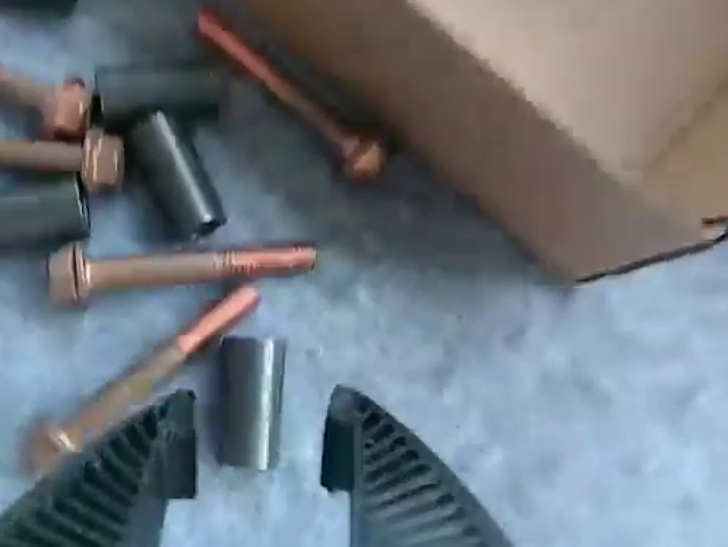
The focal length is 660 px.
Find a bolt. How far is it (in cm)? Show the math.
Pixel: (145, 370)
Edges: (28, 462), (258, 297)
Apparent size = √((258 - 28)² + (462 - 297)²) = 283 px
Physical size ≈ 7.5 cm
Distance from the camera = focal length × physical size / apparent size = 660 × 7.5 / 283 = 17.5 cm
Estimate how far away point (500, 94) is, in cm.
15.3
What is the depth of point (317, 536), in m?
0.186
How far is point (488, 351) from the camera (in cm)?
20.0
